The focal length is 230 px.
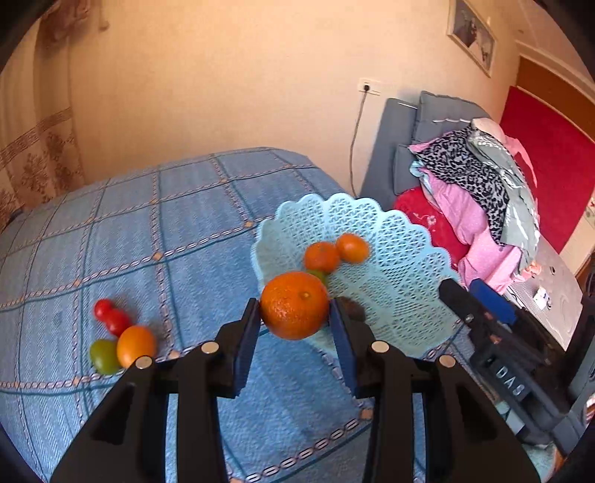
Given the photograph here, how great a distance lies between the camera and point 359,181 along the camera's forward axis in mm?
1563

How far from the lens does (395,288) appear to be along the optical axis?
255 mm

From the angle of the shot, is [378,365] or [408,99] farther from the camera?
[408,99]

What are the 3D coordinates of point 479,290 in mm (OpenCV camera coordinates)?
(171, 41, 157)

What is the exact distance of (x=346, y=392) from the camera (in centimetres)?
16.7

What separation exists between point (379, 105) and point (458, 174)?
0.642 m

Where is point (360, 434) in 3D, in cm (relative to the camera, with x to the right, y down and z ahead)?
(5.6, 16.0, 13.8)

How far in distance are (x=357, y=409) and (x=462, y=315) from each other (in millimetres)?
118

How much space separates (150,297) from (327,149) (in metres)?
1.288

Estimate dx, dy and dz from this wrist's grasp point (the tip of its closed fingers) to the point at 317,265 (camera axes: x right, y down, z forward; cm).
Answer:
(2.4, -1.4, 10.3)

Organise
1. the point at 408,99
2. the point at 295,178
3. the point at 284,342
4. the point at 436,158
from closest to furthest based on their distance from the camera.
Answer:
the point at 284,342
the point at 295,178
the point at 436,158
the point at 408,99

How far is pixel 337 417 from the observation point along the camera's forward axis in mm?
151

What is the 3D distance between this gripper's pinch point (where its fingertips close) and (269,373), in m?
0.092

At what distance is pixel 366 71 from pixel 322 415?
4.809 feet

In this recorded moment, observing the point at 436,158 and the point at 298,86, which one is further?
the point at 436,158

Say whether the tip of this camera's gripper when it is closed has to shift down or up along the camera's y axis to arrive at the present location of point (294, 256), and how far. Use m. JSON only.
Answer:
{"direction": "up", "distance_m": 0.023}

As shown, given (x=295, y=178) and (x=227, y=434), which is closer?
(x=227, y=434)

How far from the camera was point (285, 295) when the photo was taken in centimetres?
11.5

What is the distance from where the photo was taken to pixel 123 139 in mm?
723

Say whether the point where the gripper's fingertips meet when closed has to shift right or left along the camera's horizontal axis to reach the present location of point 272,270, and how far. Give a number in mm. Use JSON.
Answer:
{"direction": "left", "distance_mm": 20}

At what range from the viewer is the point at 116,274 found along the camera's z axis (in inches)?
8.50

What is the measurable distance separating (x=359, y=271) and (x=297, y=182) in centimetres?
20.1

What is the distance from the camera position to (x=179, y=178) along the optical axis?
15.00 inches

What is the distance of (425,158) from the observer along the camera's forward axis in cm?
114.0

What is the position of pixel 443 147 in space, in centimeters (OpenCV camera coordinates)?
(92.5, -61.5, 110.7)

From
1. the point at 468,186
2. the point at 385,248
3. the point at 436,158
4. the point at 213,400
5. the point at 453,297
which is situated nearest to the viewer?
the point at 213,400

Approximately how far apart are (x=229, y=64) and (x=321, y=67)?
0.465 meters
